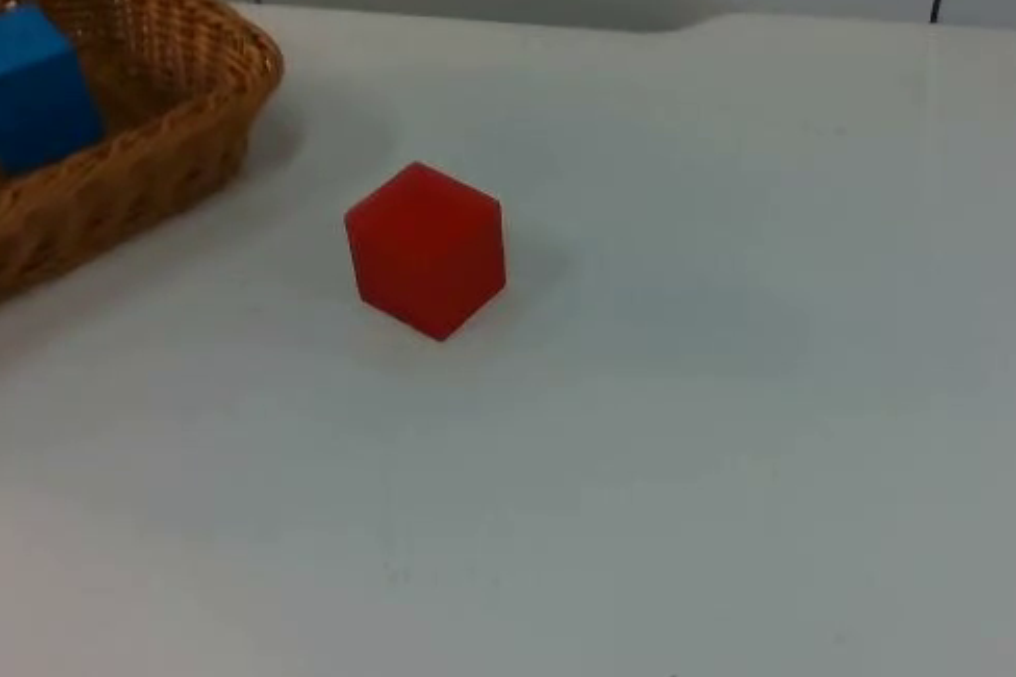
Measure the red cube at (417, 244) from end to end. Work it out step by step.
Real size ≈ 7.6 cm
Opposite edges: (349, 210), (501, 286)
Size in the image = √((501 - 349)² + (286 - 210)²) = 170 px
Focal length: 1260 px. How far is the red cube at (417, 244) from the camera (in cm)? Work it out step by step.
Depth = focal length · real size / size in the image = 1260 · 7.6 / 170 = 56.3 cm
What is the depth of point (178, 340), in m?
0.56
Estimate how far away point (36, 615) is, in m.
0.47
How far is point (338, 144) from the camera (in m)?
0.66
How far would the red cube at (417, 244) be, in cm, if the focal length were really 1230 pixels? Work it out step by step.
Depth = focal length · real size / size in the image = 1230 · 7.6 / 170 = 55.0 cm
